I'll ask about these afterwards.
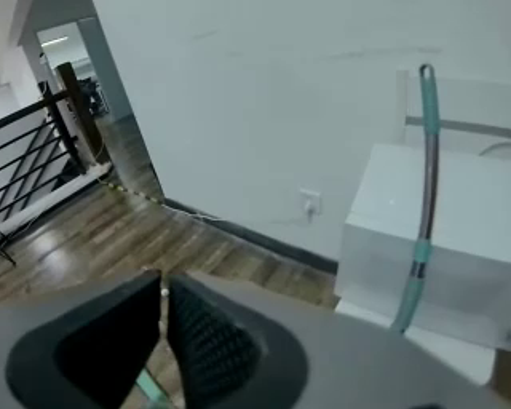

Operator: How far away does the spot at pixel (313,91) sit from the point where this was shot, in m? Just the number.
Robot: 0.700
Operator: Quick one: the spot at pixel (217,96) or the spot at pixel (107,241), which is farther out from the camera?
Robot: spot at pixel (107,241)
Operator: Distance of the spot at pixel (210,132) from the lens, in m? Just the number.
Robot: 1.026
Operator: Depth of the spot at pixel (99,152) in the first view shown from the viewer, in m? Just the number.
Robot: 2.181
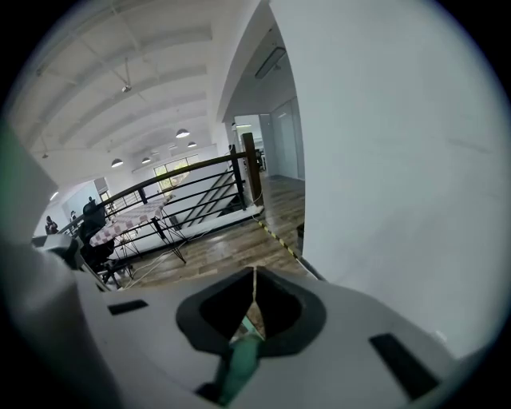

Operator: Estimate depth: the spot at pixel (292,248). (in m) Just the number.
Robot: 1.264
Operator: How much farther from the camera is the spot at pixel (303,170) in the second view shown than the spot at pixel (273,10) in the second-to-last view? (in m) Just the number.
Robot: 2.850
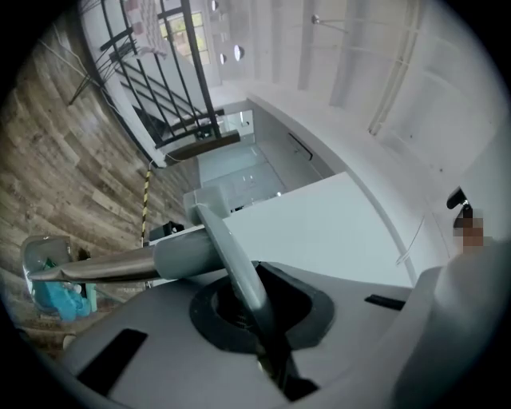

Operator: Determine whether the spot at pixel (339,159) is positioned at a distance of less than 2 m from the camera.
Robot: yes
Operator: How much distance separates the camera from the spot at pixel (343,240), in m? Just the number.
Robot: 0.792
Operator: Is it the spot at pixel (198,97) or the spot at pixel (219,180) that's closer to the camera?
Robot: spot at pixel (198,97)
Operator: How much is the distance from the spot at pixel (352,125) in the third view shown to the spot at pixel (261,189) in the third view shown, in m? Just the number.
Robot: 2.708
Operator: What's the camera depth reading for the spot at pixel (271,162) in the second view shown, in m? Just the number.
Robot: 4.477
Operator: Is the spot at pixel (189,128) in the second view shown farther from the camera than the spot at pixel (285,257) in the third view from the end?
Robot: yes
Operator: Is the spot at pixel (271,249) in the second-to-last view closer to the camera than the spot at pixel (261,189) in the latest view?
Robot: yes
